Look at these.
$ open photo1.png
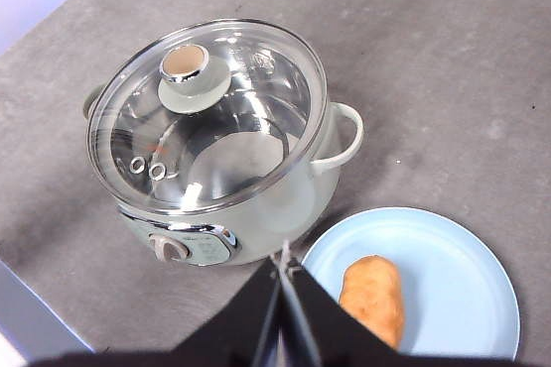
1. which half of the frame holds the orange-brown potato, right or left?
right
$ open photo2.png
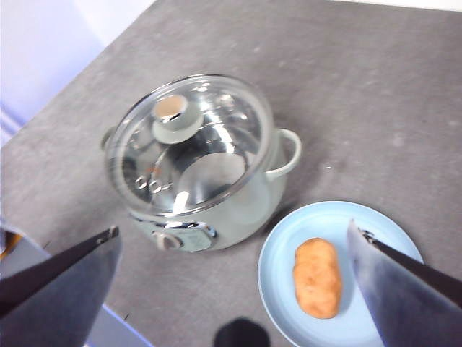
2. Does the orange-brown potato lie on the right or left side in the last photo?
right
